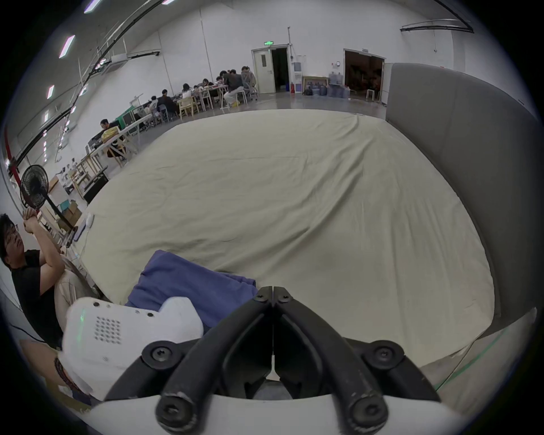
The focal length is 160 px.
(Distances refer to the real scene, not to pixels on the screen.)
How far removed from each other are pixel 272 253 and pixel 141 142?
576.8cm

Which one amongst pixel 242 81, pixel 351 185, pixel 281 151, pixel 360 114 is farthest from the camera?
pixel 242 81

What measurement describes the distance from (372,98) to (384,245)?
776.1 centimetres

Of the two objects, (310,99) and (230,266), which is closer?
(230,266)

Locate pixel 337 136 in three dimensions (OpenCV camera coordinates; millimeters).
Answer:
(309, -382, 655)

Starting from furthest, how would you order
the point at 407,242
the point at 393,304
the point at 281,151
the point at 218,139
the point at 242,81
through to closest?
the point at 242,81
the point at 218,139
the point at 281,151
the point at 407,242
the point at 393,304

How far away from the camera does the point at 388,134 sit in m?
0.694

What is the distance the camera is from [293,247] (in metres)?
0.309

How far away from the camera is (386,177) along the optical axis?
432mm

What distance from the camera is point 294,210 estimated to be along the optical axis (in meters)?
0.375

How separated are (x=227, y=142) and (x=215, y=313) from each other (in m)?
0.751

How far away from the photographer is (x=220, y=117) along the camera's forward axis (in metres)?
1.175

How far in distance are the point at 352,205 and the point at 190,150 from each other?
78.8 centimetres

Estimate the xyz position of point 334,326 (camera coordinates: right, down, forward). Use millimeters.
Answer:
(100, 175, 207)

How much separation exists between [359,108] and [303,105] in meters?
1.682

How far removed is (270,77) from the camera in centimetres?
492.5

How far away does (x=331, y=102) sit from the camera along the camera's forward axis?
12.544ft

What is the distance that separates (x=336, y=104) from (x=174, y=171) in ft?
16.043

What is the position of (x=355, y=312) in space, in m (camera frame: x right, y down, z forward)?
(0.140, 0.160, 0.216)

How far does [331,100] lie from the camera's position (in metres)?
4.039

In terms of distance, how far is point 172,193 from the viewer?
486 mm

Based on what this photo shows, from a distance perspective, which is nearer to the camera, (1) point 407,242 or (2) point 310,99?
(1) point 407,242

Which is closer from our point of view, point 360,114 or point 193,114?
point 360,114
